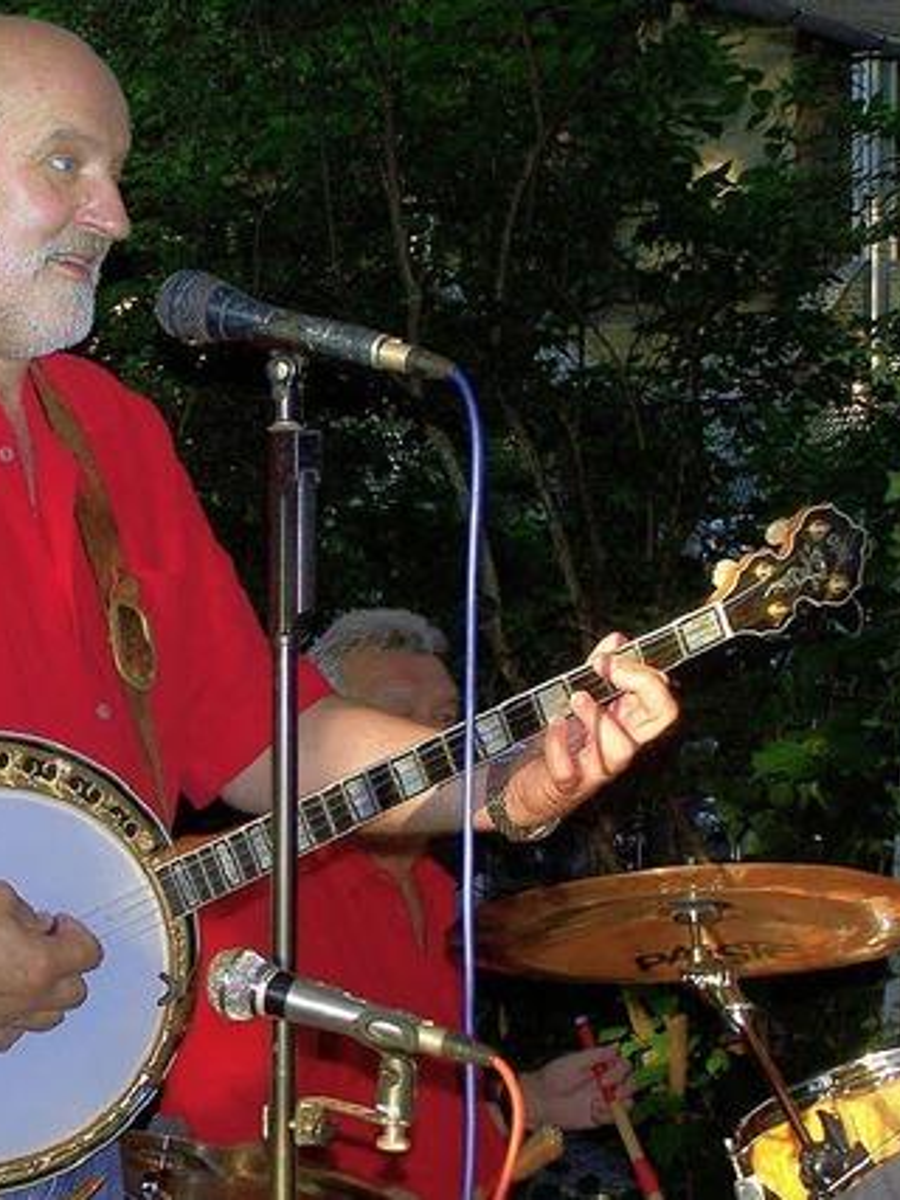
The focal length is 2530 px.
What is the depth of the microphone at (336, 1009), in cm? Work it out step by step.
Edge pixels: (207, 995), (494, 1052)
Real span across the line of sight: about 26.7 cm
Apparent span = sqrt((494 - 207)^2 + (1052 - 995)^2) = 293 px
Distance = focal length * real span / apparent span = 2530 * 26.7 / 293 = 230.5 cm
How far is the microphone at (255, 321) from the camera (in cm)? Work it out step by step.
Edge pixels: (162, 283), (452, 379)
Real span across the line of sight: about 31.2 cm
Apparent span = sqrt((452 - 162)^2 + (379 - 283)^2) = 305 px
Distance = focal length * real span / apparent span = 2530 * 31.2 / 305 = 258.8 cm
